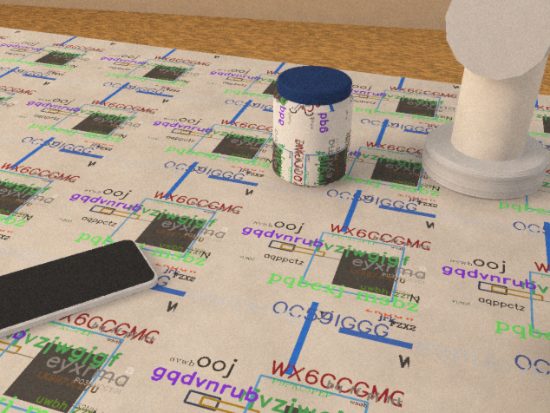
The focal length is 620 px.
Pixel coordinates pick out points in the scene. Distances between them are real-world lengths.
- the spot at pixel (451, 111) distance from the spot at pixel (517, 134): 218 mm
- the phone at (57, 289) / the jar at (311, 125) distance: 300 mm
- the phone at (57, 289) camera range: 536 mm
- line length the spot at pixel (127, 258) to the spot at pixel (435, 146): 371 mm
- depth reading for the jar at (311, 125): 655 mm
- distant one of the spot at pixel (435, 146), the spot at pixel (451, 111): the spot at pixel (451, 111)
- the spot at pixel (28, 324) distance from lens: 503 mm
